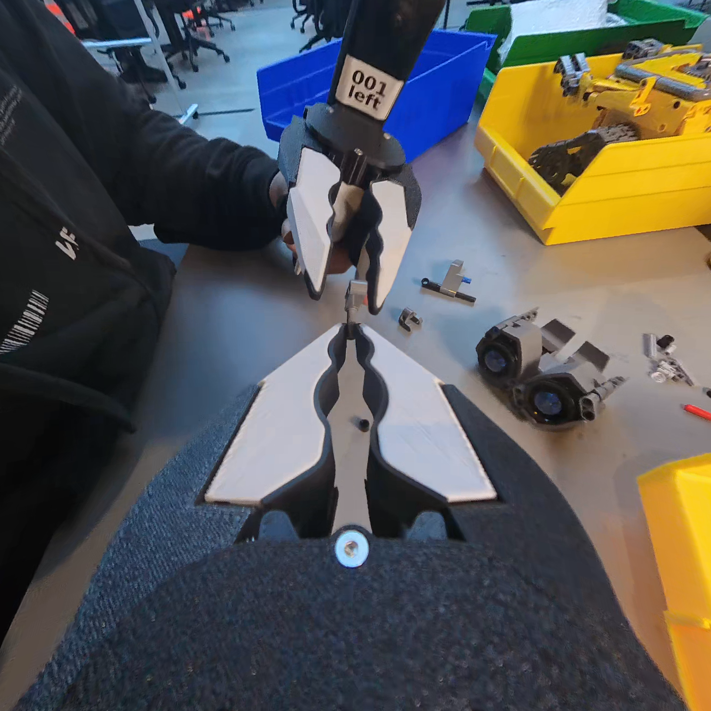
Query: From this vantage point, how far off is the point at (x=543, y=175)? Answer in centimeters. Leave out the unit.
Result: 36.9
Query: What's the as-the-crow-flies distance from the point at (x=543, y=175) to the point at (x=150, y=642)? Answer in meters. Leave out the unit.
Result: 0.494
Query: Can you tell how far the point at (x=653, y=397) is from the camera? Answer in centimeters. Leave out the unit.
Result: 22.5
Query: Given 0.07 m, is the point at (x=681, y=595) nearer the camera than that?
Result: no
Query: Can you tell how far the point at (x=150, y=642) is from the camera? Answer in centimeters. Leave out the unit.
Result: 4.1
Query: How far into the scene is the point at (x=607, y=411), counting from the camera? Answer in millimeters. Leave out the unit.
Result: 221
